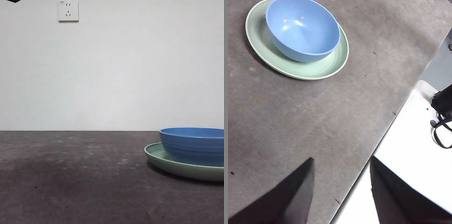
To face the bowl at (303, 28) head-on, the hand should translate 84 mm left and 79 mm up.
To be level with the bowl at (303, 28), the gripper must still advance 371 mm.
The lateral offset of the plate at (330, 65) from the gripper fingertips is 26 mm left.
